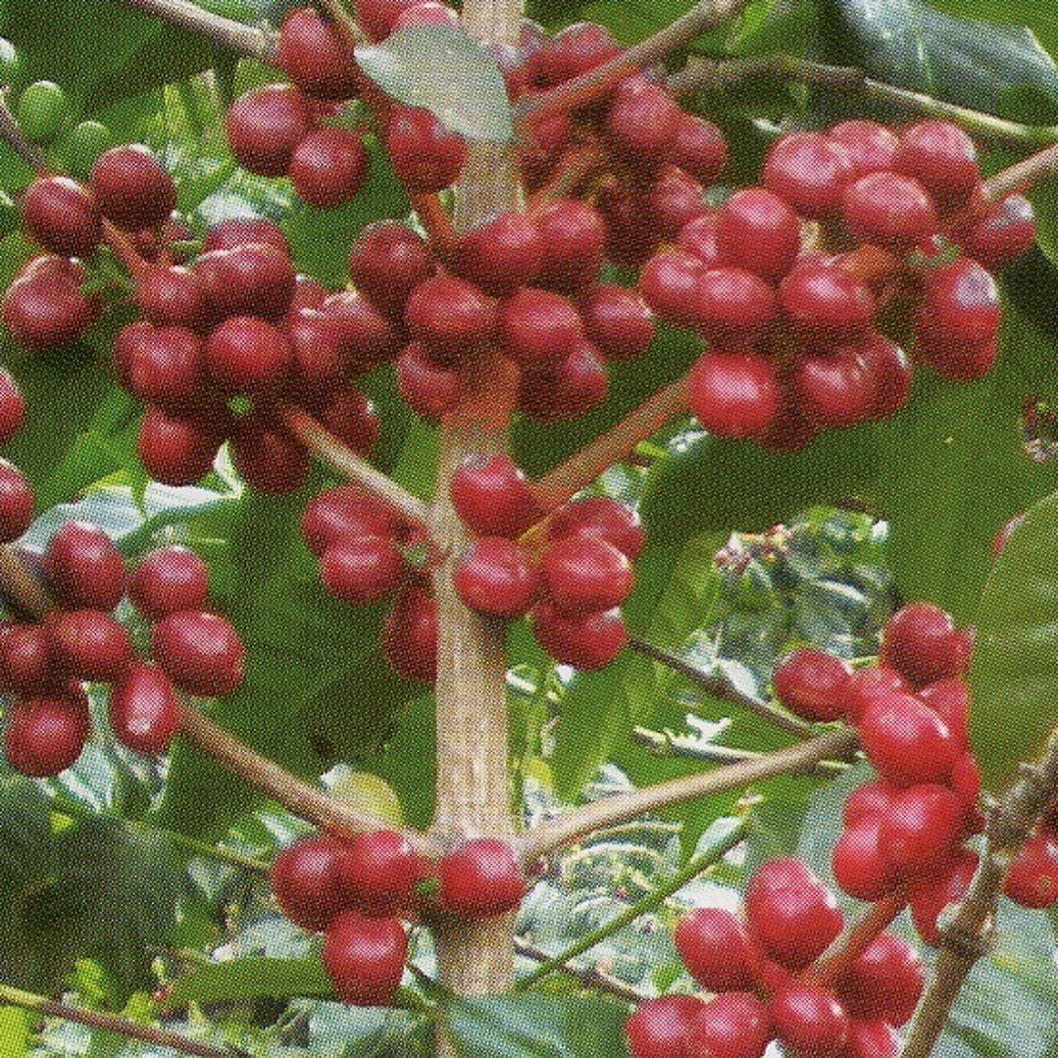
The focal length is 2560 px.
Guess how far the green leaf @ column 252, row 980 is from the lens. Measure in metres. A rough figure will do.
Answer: 0.43 meters
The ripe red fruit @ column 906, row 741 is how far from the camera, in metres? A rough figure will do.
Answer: 0.36 meters
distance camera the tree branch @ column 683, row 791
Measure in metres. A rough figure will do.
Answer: 0.42 meters
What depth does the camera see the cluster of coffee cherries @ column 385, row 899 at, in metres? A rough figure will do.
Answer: 0.40 meters
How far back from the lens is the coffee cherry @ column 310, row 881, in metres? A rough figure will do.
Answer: 0.41 meters
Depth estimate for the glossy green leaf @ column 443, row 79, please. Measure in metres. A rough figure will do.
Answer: 0.36 meters
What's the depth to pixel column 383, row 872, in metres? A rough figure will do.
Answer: 0.40 meters
